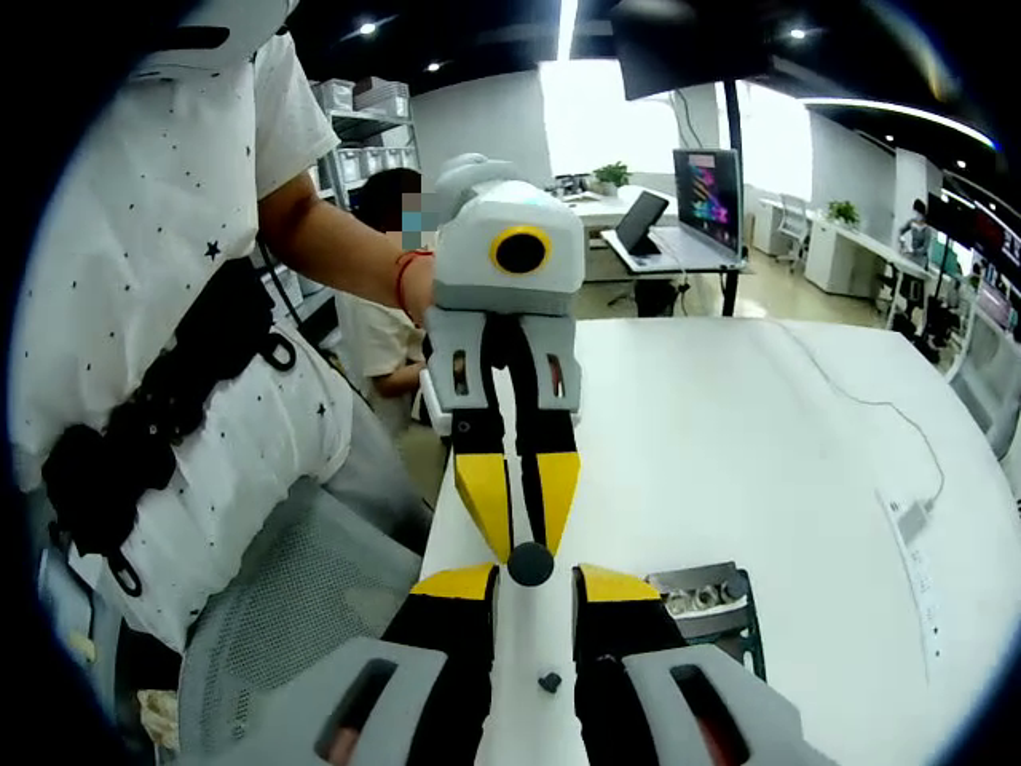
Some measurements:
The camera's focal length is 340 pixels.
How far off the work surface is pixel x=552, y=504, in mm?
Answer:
Around 184 mm.
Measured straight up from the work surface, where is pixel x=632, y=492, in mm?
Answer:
Around 0 mm.
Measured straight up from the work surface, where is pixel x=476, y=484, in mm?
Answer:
Around 201 mm.
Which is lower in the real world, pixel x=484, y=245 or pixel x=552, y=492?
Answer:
Pixel x=552, y=492.
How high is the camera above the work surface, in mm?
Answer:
Around 311 mm.
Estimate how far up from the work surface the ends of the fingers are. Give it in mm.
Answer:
Around 183 mm.
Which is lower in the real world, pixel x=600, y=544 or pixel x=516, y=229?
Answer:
Pixel x=600, y=544.
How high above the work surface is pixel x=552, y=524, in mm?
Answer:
Around 179 mm.
